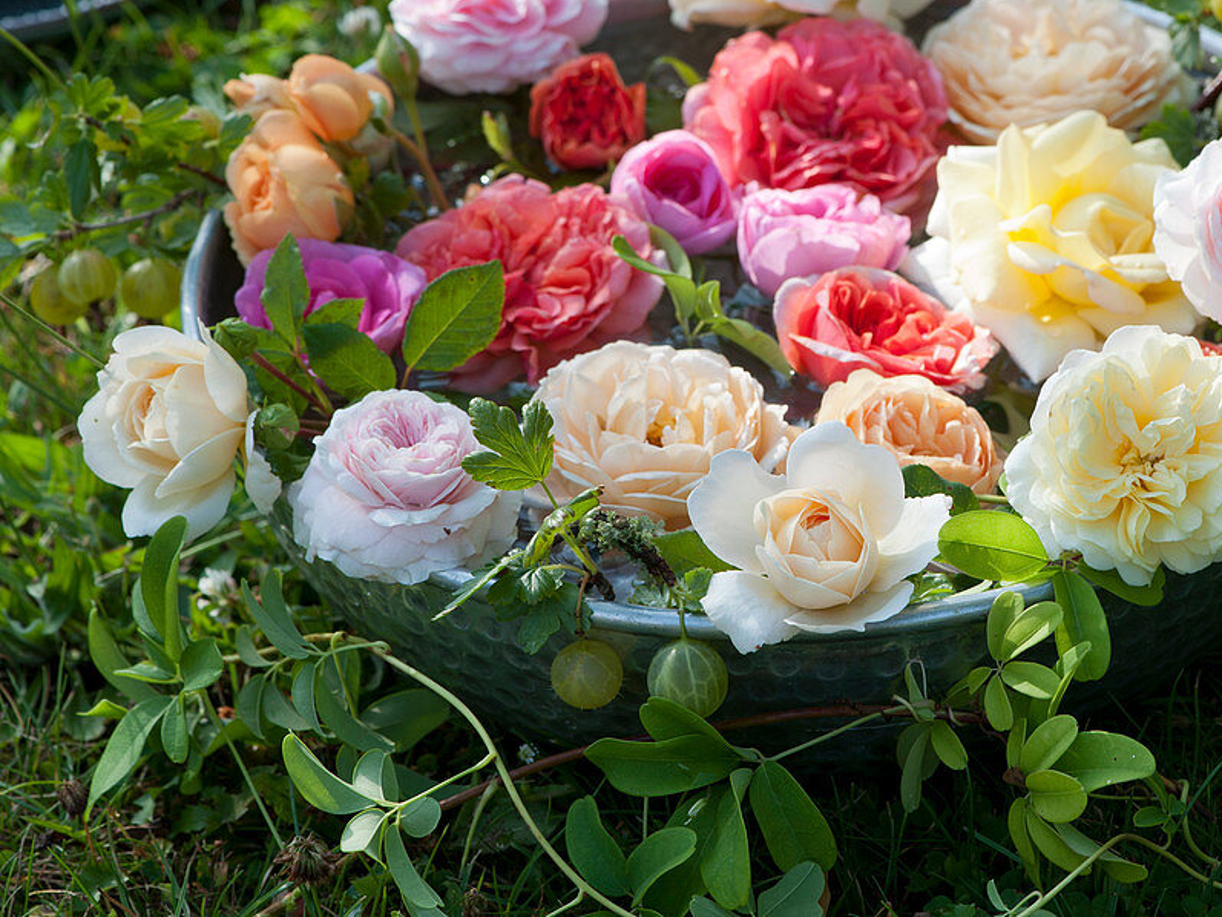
- the magenta rose at (x=824, y=109) maximum length (inches): 4
- farther item, the metal bowl vs the magenta rose at (x=824, y=109): magenta rose
- the peach rose at (x=914, y=425) actual length (inches): 2
- Distance (the purple flower at (x=344, y=281), the metal bowl at (x=798, y=660)) (inches): 8
